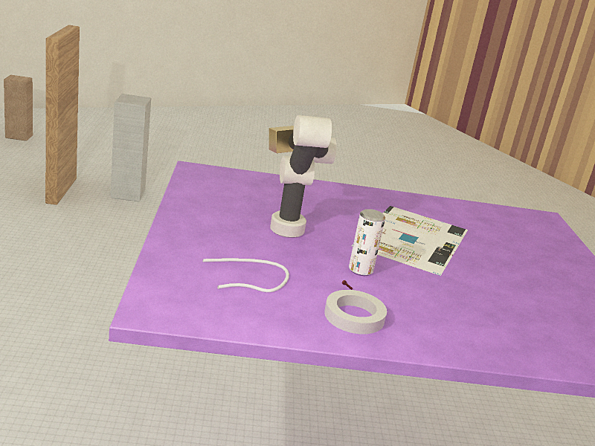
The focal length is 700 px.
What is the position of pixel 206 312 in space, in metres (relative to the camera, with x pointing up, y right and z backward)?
(-0.160, -0.163, -1.247)

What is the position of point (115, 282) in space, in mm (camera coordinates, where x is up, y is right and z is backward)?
(-240, -738, -2833)

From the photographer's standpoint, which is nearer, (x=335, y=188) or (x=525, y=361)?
(x=525, y=361)

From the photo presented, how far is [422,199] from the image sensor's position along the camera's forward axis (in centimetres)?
191.3

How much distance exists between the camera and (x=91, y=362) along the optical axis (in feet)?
7.723

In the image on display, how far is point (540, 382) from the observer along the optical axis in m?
1.225

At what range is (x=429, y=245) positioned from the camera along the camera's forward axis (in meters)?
1.648

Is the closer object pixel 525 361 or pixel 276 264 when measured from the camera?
pixel 525 361

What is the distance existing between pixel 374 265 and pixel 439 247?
257 millimetres

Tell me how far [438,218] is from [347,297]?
568 mm

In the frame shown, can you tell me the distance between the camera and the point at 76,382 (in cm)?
225.2

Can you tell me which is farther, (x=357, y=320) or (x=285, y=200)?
(x=285, y=200)

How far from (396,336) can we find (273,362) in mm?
1299

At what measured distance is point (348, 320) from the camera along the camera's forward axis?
125.2 centimetres

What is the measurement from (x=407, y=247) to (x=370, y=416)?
913 millimetres

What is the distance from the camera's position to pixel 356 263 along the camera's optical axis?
1450 millimetres

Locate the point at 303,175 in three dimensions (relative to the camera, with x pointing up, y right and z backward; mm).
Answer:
(103, 12, -1516)

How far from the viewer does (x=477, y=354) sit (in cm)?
125.9

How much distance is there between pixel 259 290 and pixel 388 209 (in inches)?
23.00

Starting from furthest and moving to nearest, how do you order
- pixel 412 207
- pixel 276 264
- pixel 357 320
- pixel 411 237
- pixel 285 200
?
1. pixel 412 207
2. pixel 411 237
3. pixel 285 200
4. pixel 276 264
5. pixel 357 320

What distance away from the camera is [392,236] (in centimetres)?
166.5

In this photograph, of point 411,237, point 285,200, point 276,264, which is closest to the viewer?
point 276,264

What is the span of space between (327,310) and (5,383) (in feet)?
4.517
